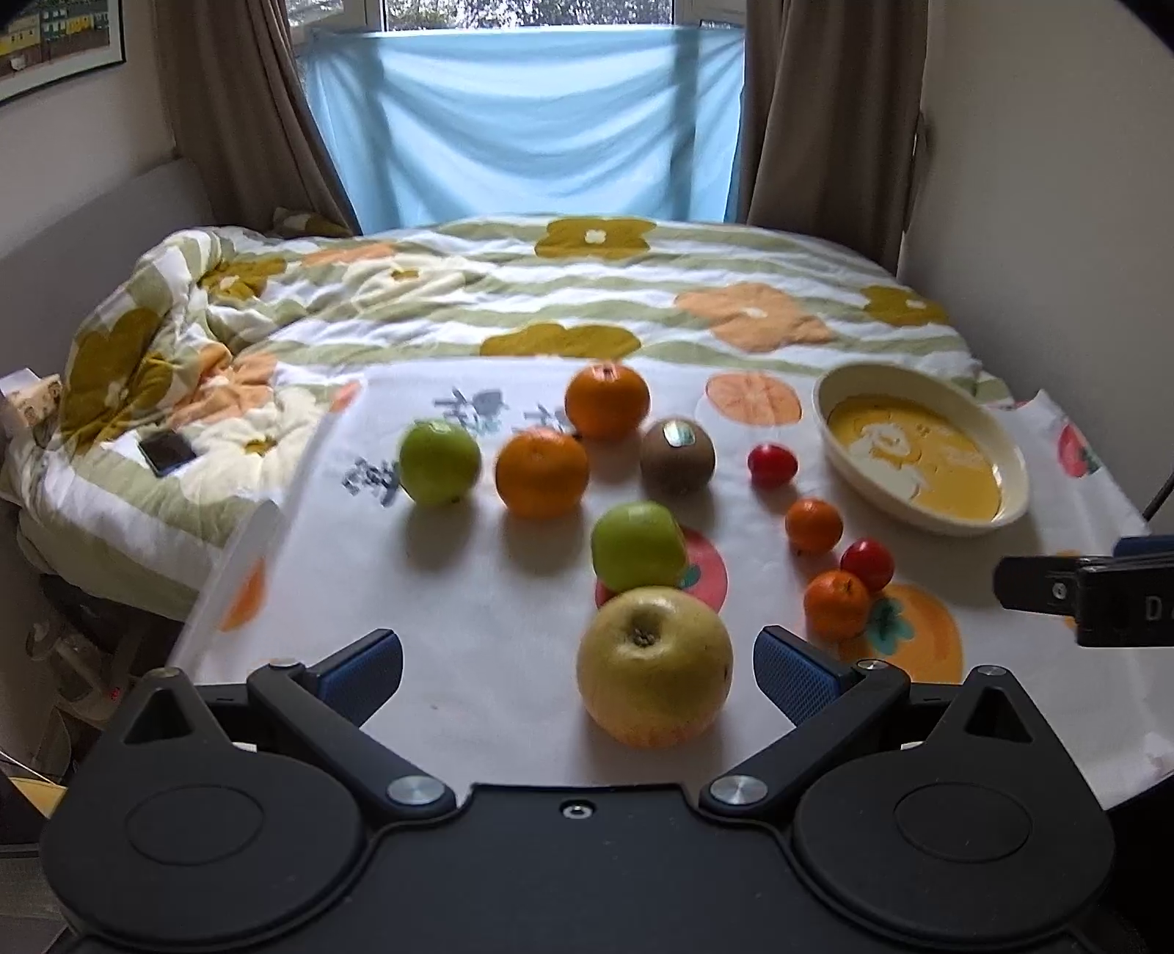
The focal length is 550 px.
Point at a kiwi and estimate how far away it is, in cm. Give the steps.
Position in the image: (676, 456)
Opposite edges: (639, 456), (715, 456)
Size in the image = 715 - 639 = 76 px
Real size ≈ 4.9 cm
Depth = focal length × real size / size in the image = 550 × 4.9 / 76 = 35.5 cm
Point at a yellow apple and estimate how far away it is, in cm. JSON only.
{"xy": [654, 666], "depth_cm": 21.1}
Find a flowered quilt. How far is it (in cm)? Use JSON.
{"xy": [513, 294], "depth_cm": 100.7}
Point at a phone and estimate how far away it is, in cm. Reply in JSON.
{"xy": [166, 452], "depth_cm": 69.5}
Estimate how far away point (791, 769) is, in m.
0.065
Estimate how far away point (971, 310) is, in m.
1.018
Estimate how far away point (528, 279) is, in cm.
105.0
